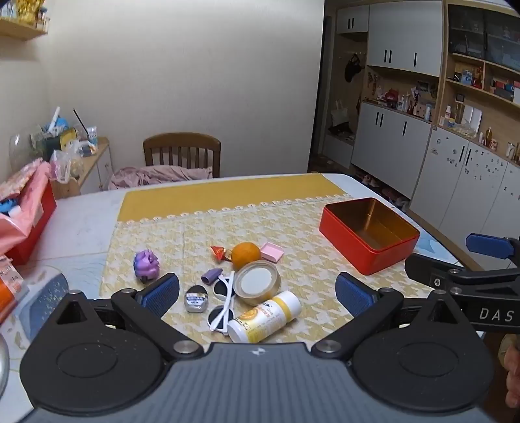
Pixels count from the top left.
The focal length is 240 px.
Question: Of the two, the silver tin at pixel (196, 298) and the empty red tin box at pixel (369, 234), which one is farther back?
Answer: It's the empty red tin box.

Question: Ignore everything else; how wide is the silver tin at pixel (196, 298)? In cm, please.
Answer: About 3.7 centimetres across.

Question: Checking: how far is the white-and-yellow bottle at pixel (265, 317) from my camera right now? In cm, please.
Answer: The camera is 30.8 centimetres from the white-and-yellow bottle at pixel (265, 317).

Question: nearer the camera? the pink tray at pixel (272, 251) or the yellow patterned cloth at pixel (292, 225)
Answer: The pink tray, I think.

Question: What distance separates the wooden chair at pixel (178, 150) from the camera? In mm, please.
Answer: Depth: 1269 millimetres.

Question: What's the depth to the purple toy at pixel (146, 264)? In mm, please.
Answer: 377 millimetres, roughly.

